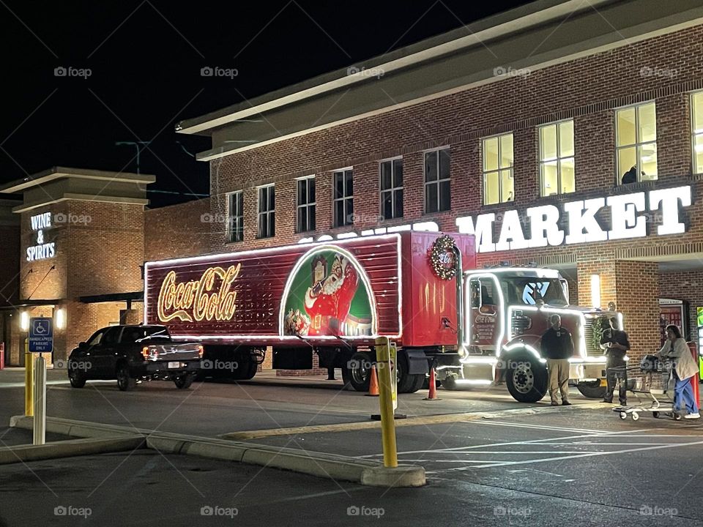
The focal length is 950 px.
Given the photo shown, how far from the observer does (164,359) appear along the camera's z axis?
24219mm

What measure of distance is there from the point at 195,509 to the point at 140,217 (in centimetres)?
3839

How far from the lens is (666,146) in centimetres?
2220

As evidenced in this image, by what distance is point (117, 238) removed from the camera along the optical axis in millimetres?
44562

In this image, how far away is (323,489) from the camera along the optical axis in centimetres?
912

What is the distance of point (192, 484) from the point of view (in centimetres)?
954

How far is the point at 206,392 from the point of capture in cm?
2423

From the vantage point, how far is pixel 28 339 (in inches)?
533

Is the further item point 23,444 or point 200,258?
point 200,258

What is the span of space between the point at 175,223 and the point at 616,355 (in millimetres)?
26462

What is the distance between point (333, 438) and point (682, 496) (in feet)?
19.1

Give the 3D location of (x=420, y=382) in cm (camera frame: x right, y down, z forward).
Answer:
(167, 288, 2306)

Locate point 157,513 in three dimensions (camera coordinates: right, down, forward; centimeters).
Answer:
(-165, 212, 809)

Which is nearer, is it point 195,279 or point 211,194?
point 195,279

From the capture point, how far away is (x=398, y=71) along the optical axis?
2984 centimetres

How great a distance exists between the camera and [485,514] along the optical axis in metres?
7.84

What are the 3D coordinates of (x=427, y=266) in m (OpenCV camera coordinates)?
(1.77, 0.08, 22.25)

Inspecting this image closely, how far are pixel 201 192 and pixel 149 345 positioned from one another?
39.3m

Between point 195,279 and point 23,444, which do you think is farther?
point 195,279

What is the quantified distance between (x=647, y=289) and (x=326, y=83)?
13.1m

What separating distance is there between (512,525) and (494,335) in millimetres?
13592

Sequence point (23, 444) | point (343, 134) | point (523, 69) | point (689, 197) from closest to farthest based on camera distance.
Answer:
point (23, 444)
point (689, 197)
point (523, 69)
point (343, 134)

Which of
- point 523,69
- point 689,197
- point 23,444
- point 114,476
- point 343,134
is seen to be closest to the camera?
point 114,476
